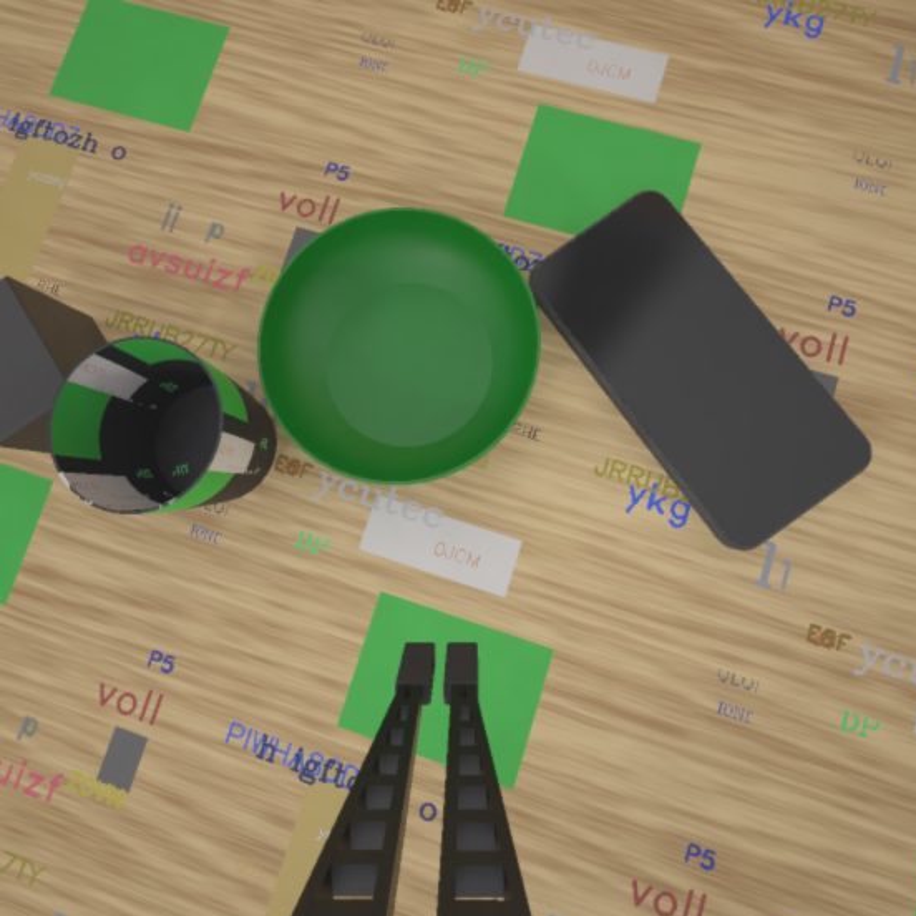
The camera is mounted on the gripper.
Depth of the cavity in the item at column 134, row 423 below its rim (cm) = 4.5 centimetres
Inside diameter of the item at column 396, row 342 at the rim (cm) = 10.8 centimetres
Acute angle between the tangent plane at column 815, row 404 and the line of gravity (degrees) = 90 deg
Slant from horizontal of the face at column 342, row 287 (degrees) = 37 deg
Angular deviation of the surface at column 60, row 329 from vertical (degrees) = 0 deg
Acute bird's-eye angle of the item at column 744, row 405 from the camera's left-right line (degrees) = 55 deg
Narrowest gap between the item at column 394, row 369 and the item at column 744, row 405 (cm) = 1.4 centimetres
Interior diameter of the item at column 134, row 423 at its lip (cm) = 6.0 centimetres
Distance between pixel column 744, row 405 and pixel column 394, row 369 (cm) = 14.9 centimetres
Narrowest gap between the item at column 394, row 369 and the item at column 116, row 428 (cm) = 0.8 centimetres
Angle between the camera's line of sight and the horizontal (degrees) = 83 deg
